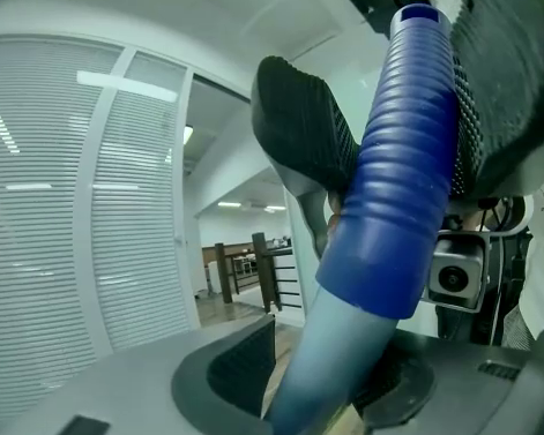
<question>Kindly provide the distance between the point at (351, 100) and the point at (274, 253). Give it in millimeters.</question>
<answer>Close to 2228 millimeters.</answer>
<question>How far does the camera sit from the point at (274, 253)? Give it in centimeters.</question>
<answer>Somewhere near 269.3 centimeters.</answer>
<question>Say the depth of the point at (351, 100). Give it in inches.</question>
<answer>About 48.0 inches.</answer>
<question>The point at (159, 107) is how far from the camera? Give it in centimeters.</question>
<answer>96.0 centimeters from the camera.</answer>
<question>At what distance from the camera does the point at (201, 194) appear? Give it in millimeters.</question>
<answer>4617 millimeters or so.</answer>
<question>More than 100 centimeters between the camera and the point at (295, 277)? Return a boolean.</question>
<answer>True</answer>
